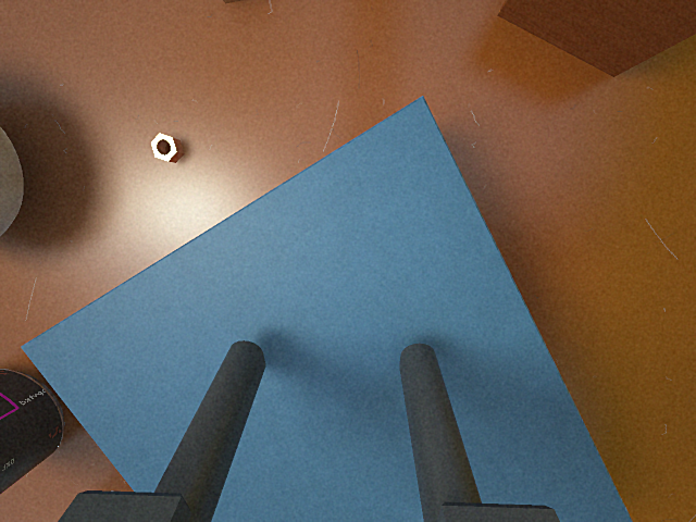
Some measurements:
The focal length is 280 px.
> How far is the box located at column 335, row 346 to pixel column 81, row 225?
(a) 18 centimeters
(b) 9 centimeters
a
> Next, the distance between pixel column 208, row 115 and the nut located at column 161, row 145. Round it.
3 centimeters
> Taking 7 centimeters as the threshold, is pixel column 357, row 319 beyond it from the camera?
(a) Yes
(b) No
a
> i need the depth for the box located at column 335, row 346
(a) 12 centimeters
(b) 22 centimeters
a
> Please tell me the depth of pixel column 125, row 38 as seen from the camera.
(a) 27 centimeters
(b) 5 centimeters
(c) 15 centimeters
(d) 8 centimeters
c
> I want to know how far pixel column 357, row 319 is from pixel column 125, row 38.
(a) 10 centimeters
(b) 19 centimeters
(c) 64 centimeters
(d) 35 centimeters
b
> Please tell me the depth of pixel column 81, row 225 as seen from the camera.
(a) 10 centimeters
(b) 17 centimeters
b
> Measure the straight-line distance from pixel column 452, row 252 to pixel column 496, row 202.
(a) 23 centimeters
(b) 12 centimeters
(c) 6 centimeters
(d) 3 centimeters
c
